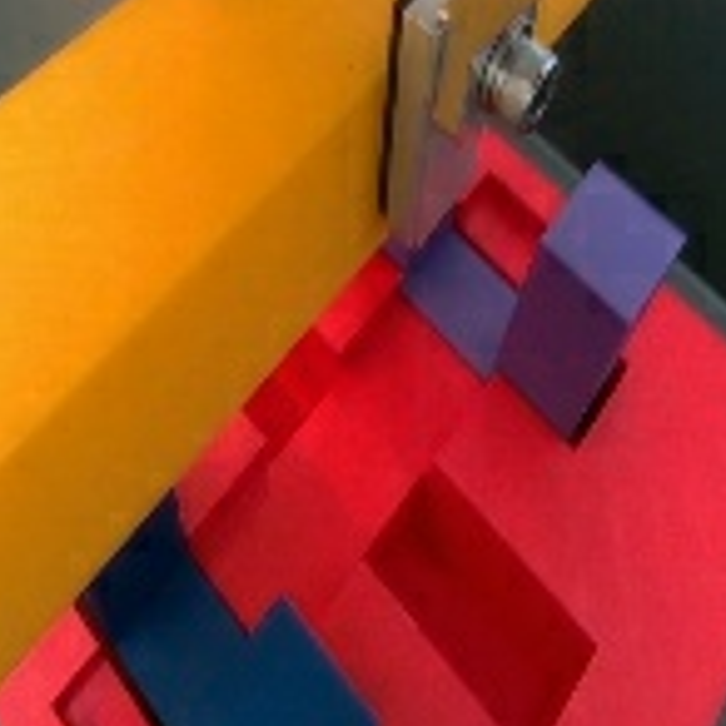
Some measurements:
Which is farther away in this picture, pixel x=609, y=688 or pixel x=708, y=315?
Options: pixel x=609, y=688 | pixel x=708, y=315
pixel x=708, y=315

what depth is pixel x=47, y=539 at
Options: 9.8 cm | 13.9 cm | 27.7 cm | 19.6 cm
9.8 cm

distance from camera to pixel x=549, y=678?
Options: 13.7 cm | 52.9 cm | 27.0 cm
27.0 cm

